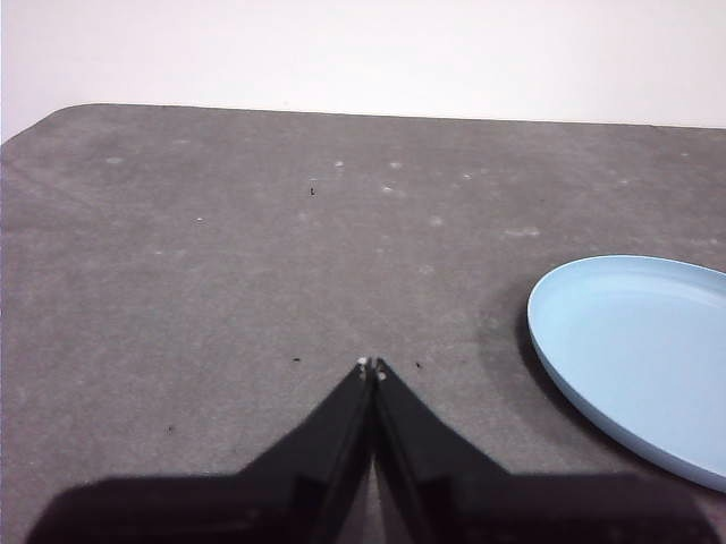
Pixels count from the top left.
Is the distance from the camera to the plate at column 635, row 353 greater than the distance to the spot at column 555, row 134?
no
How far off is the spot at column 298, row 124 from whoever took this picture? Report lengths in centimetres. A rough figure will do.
It's about 70 cm away.
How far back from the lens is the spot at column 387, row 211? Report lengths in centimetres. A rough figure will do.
Roughly 50 cm.
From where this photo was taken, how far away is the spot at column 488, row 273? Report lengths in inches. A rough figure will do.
Close to 16 in.
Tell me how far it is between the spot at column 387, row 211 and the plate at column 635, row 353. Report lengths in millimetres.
Just about 251 mm.
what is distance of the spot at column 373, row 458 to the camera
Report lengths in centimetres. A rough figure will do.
12 cm, roughly.
